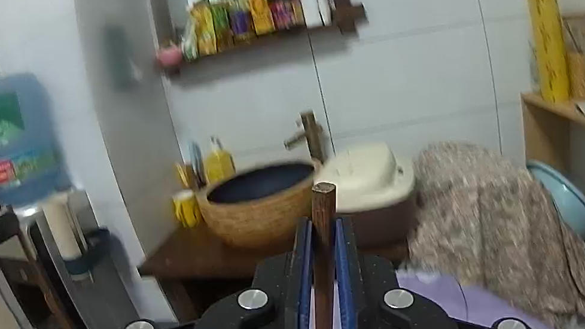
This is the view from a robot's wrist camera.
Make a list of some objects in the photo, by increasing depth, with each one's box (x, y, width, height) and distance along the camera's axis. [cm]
round wash basin: [199, 160, 118, 88]; 89.8 cm
yellow mug: [172, 190, 30, 38]; 120.6 cm

